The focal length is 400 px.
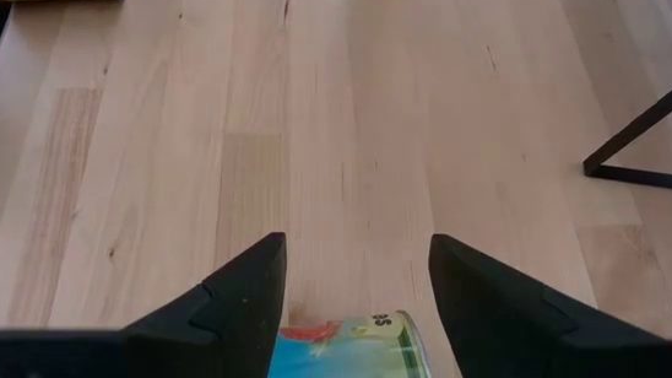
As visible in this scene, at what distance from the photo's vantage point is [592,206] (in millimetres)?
274

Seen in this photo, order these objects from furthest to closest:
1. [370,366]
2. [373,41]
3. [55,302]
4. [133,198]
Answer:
[373,41] → [133,198] → [55,302] → [370,366]

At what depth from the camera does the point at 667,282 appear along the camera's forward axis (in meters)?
0.26

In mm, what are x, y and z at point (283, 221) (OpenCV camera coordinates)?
(-34, 21, 258)

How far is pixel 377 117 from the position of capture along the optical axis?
29.4 centimetres

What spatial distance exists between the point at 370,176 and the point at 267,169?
7.1 centimetres

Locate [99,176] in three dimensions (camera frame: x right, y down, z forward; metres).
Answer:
(-0.160, -0.009, 0.264)

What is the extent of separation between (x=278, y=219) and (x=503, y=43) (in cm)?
23.4

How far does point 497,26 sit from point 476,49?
0.03m

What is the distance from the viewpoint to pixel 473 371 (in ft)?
0.27

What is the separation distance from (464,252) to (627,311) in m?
0.22

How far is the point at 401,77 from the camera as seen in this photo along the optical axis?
31.0 centimetres

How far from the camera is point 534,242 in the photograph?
10.29 inches

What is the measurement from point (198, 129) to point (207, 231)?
0.08 meters

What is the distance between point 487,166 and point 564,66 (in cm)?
11.9

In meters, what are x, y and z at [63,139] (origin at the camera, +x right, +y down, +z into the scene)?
(-0.193, -0.035, 0.273)

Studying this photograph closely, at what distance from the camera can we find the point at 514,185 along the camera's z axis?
27.7cm

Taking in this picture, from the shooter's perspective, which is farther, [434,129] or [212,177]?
[434,129]

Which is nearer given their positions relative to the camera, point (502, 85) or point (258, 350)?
point (258, 350)

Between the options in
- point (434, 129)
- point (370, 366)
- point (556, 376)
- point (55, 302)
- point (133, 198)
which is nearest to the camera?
point (556, 376)

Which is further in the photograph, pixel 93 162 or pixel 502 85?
pixel 502 85

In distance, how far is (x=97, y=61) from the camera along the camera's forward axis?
0.990 ft

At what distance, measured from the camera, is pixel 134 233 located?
0.25 meters
